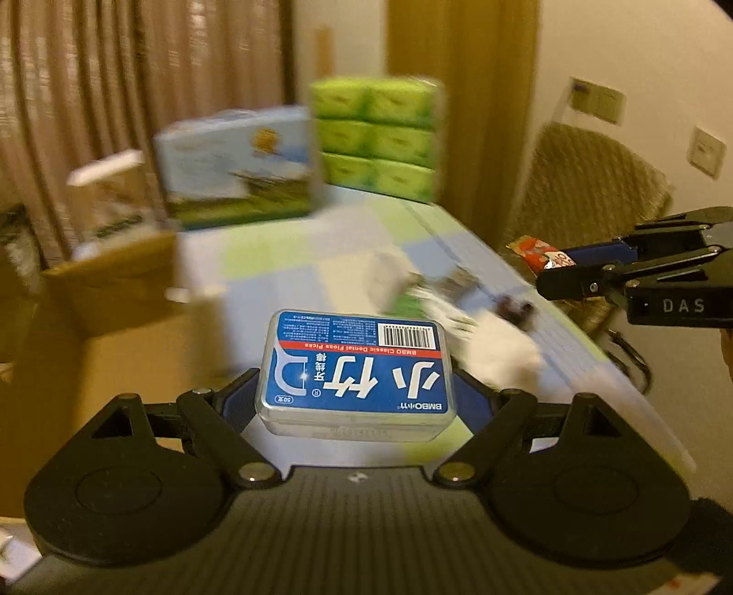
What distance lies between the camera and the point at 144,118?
108.5cm

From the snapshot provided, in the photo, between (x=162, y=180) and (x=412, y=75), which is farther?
(x=412, y=75)

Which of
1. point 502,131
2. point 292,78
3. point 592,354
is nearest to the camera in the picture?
point 592,354

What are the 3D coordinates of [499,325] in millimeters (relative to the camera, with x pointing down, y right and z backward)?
(38, 158, -358)

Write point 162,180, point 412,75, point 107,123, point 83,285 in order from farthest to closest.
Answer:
point 107,123 → point 412,75 → point 162,180 → point 83,285

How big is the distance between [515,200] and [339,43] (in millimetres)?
742

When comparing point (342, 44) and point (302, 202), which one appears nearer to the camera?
point (302, 202)

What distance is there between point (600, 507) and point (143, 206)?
656 mm

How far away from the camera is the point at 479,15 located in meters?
0.61

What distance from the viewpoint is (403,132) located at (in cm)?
61.4

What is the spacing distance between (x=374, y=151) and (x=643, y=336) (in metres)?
0.86

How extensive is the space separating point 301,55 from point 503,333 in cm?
127.7

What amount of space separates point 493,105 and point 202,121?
74.4cm

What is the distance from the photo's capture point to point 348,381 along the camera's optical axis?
125mm

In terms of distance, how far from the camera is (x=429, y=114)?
0.56m

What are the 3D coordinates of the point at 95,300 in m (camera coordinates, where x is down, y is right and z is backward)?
(0.013, -0.356, -0.366)

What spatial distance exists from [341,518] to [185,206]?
25.90 inches

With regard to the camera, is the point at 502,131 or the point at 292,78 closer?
the point at 502,131

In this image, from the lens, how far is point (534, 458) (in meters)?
0.06

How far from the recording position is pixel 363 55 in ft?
2.27

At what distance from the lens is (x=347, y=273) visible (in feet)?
1.70

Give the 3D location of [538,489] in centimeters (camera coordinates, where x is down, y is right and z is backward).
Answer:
(3.7, 3.4, -5.0)

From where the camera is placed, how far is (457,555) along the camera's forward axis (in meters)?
0.04
